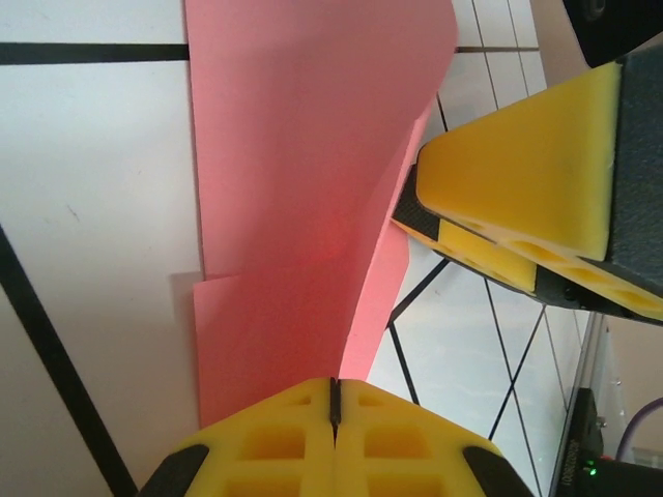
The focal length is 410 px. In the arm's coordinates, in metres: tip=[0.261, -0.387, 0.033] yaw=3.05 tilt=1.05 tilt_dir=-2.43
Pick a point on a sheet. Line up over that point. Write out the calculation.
Sheet: pixel (300, 155)
Going straight down, the gripper lands at: (280, 393)
Error right in the picture ≈ 0.005 m
Error up in the picture ≈ 0.067 m
Picture right, in the arm's axes = (cos(yaw), sin(yaw)) = (cos(3.05), sin(3.05)) = (-0.996, 0.091)
Picture up, in the arm's axes = (-sin(yaw), cos(yaw)) = (-0.091, -0.996)
Move = error right · picture right + error up · picture up = 0.005 · (-0.996, 0.091) + 0.067 · (-0.091, -0.996) = (-0.011, -0.066) m
Target = tip + move = (0.261, -0.387) + (-0.011, -0.066) = (0.250, -0.453) m
Length of the move = √((-0.011)² + (-0.066)²) = 0.067 m
Lined up already (within 0.02 m)? 0.067 ≥ 0.02, so no
